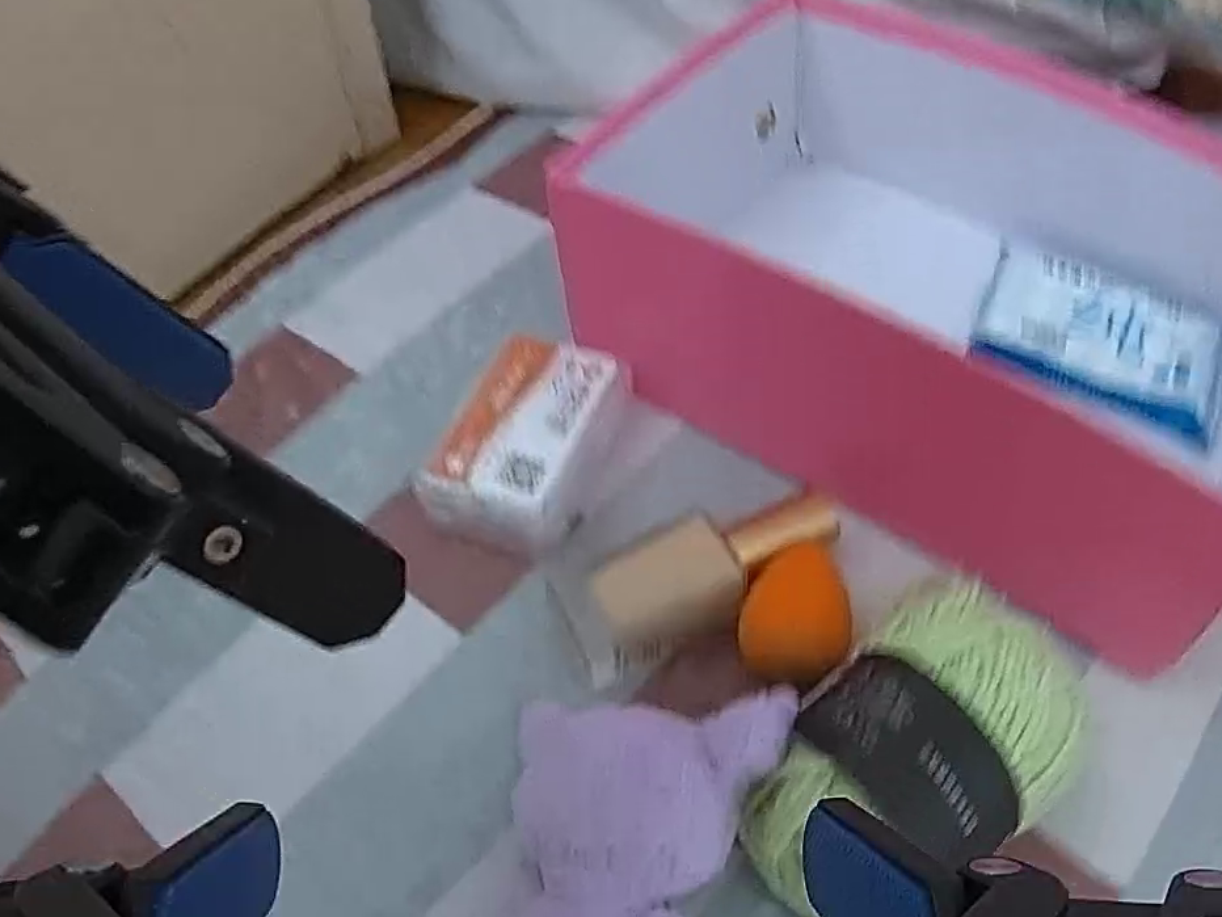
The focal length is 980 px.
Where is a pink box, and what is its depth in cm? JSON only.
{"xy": [892, 462], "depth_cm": 32.8}
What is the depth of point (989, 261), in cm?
42.4
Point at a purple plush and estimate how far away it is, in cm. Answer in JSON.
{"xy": [630, 842], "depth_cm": 26.9}
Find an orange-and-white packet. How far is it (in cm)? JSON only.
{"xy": [534, 448], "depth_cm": 36.3}
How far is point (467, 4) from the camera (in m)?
0.498
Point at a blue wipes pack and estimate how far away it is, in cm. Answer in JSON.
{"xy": [1095, 341], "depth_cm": 37.0}
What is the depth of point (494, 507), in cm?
35.7
